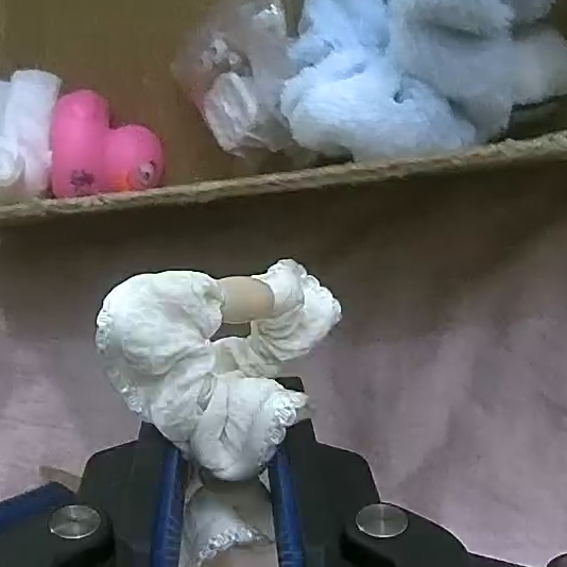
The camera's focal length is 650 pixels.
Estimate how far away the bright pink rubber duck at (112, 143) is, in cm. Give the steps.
Real size ≈ 4.1 cm
Opposite edges: (50, 143), (160, 143)
Size in the image = 160 - 50 = 110 px
Distance = focal length * real size / size in the image = 650 * 4.1 / 110 = 24.2 cm
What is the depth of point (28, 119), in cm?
25.2
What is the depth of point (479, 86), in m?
0.142
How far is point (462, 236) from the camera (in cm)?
18.8
